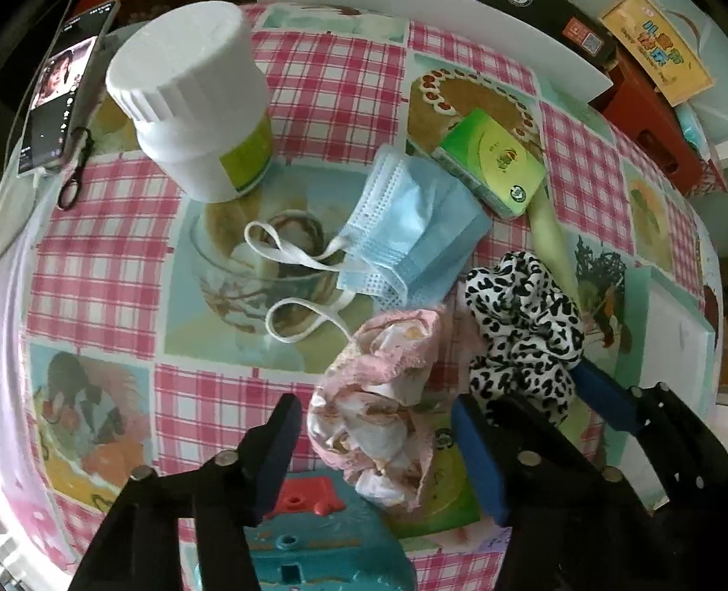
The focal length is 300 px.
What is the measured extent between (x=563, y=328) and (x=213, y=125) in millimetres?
158

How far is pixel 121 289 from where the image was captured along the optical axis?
0.434ft

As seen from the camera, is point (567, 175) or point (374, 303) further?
point (567, 175)

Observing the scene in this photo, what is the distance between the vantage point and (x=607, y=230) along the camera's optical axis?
0.642ft

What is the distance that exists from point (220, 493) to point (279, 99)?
0.663ft

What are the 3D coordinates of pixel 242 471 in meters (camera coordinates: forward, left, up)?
(0.069, 0.034, -0.048)

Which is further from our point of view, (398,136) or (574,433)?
(398,136)

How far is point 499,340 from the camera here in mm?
129

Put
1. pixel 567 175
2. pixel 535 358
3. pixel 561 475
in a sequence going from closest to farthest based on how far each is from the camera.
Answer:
pixel 561 475 → pixel 535 358 → pixel 567 175

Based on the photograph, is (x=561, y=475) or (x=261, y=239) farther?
(x=261, y=239)

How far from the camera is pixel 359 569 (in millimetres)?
64

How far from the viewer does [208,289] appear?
0.144m

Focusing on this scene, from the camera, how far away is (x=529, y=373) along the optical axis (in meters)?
0.110

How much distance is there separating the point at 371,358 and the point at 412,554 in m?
0.154

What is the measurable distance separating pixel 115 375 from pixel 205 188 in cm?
11.6

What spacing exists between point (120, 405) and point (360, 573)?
0.155m

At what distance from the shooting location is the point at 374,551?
0.234ft

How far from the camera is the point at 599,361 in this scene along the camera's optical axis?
0.180 meters

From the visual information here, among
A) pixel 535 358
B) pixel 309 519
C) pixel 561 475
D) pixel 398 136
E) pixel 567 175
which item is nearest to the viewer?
pixel 561 475

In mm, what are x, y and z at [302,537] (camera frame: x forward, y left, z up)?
(77, 22, -81)

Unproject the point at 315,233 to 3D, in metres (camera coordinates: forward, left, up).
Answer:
(0.157, 0.026, 0.033)

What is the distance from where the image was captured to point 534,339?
0.117m

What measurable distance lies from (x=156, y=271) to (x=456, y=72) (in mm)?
246
